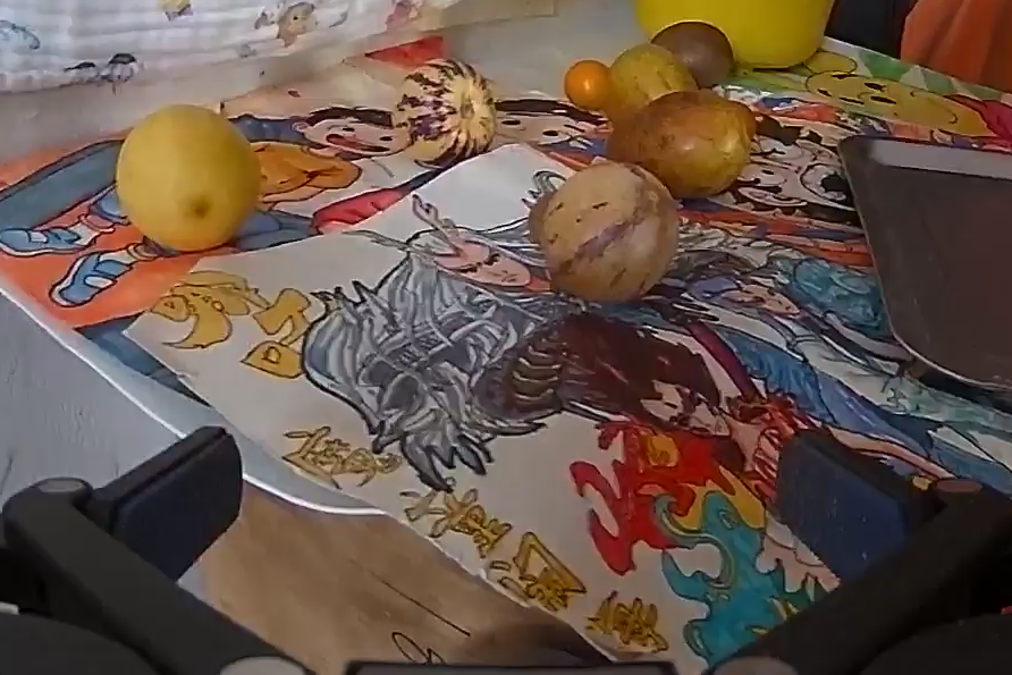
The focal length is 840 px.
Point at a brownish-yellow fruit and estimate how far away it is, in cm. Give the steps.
Position in the image: (690, 142)
Edge pixels: (638, 107), (742, 171)
Apparent size = sqrt((742 - 638)**2 + (171 - 107)**2) = 122 px
True size ~ 5.7 cm
Depth = focal length * true size / apparent size = 840 * 5.7 / 122 = 39.2 cm
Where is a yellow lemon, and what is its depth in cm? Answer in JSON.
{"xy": [187, 176], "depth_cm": 28.5}
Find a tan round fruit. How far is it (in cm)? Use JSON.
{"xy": [607, 233], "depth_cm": 27.7}
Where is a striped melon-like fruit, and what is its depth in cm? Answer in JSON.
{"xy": [443, 114], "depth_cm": 39.1}
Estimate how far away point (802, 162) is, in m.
0.478
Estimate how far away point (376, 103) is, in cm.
50.2
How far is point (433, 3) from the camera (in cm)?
53.8
